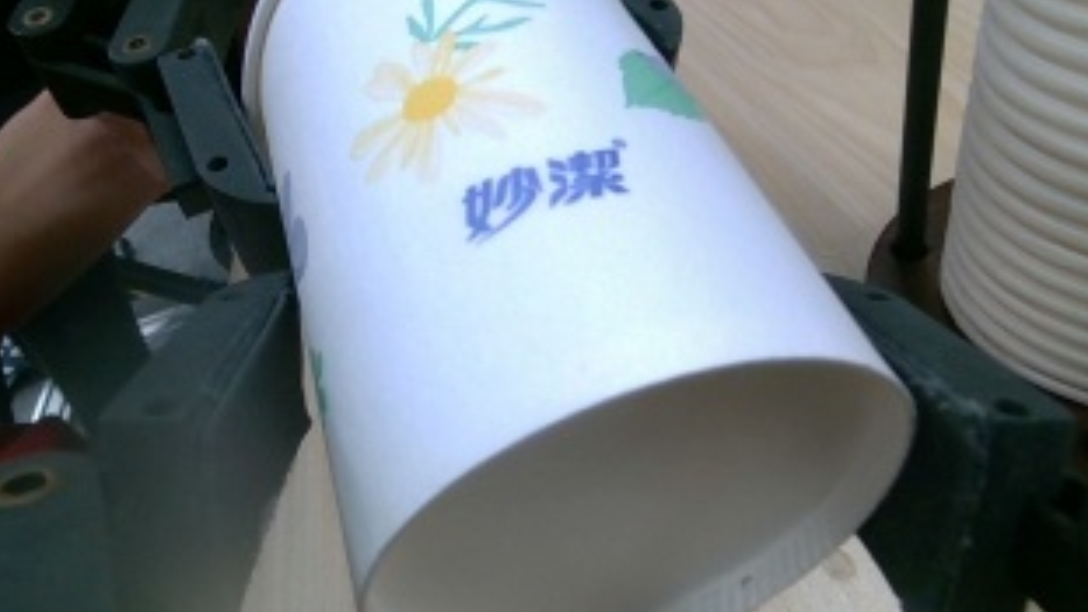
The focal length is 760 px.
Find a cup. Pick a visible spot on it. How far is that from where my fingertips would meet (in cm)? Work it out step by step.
Where the fingertips would meet: at (534, 319), depth ~ 11.2 cm
Cup: at (557, 292), depth ~ 6.1 cm
Forward = object depth - fingertip depth = 6.1 - 11.2 = -5.1 cm
Right of the fingertips ~ -0.2 cm
Down from the fingertips ~ -0.5 cm
Total distance = sqrt(forward**2 + right**2 + down**2) = sqrt((-5.1)**2 + (-0.2)**2 + (-0.5)**2) = 5.1 cm
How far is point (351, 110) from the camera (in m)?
0.081
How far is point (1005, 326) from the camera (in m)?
0.152
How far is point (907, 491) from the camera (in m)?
0.068
